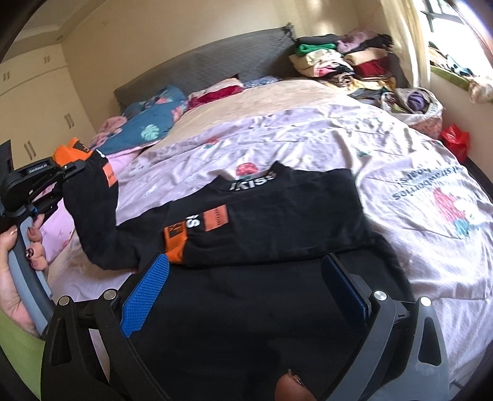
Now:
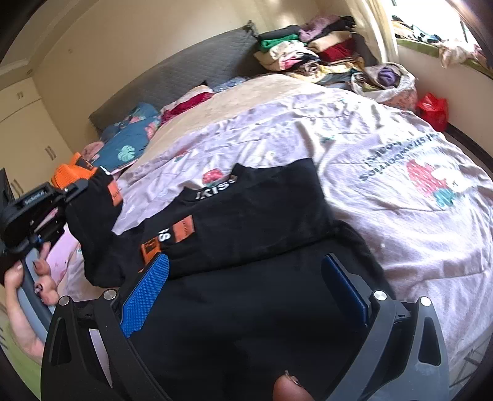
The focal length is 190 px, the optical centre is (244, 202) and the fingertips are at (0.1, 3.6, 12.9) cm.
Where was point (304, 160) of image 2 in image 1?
[344, 170]
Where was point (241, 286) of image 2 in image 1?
[277, 285]
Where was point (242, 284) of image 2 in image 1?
[278, 283]
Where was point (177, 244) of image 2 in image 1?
[207, 233]
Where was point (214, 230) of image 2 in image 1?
[250, 224]
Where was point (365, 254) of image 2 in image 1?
[396, 267]
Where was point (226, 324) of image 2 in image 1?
[260, 322]
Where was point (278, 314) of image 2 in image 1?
[315, 316]
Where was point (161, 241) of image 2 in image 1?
[189, 227]
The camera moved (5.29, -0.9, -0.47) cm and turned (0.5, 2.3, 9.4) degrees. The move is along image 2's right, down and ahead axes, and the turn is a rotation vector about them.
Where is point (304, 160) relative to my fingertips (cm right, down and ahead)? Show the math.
Match in image 1: (344, 170)
Lens distortion: too large to triangulate
Estimated depth ≈ 32.8 cm
Right of the camera ≈ 10.9 cm
Down from the camera ≈ -7.6 cm
Offset = (right, down, depth) - fingertips = (10.9, -7.6, 32.8) - (0.1, 3.6, 12.9) = (10.8, -11.2, 19.9) cm
Is that point where the fingertips would close? no
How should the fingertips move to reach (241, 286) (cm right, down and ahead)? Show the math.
Match in image 1: (277, 285)
Lens distortion: too large to triangulate
Estimated depth ≈ 22.1 cm
Right of the camera ≈ -0.4 cm
Down from the camera ≈ 10.6 cm
Offset = (right, down, depth) - fingertips = (-0.4, 10.6, 22.1) - (0.1, 3.6, 12.9) = (-0.5, 7.0, 9.2) cm
Is that point where the fingertips would close? no
